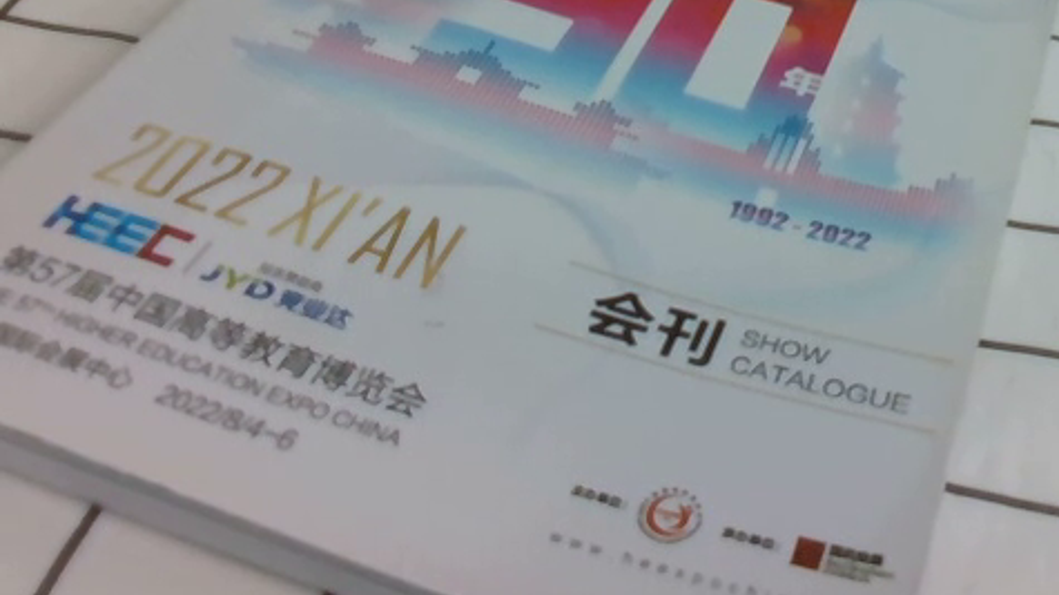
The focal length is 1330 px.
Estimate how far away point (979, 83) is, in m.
0.362
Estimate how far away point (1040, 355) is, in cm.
30.9
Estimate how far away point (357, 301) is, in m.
0.287
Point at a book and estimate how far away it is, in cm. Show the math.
Location: (580, 137)
Edge pixels: (87, 92), (985, 291)
Apparent size = sqrt((985 - 87)**2 + (291 - 92)**2) = 920 px
True size ~ 21.9 cm
Depth = focal length * true size / apparent size = 1330 * 21.9 / 920 = 31.7 cm
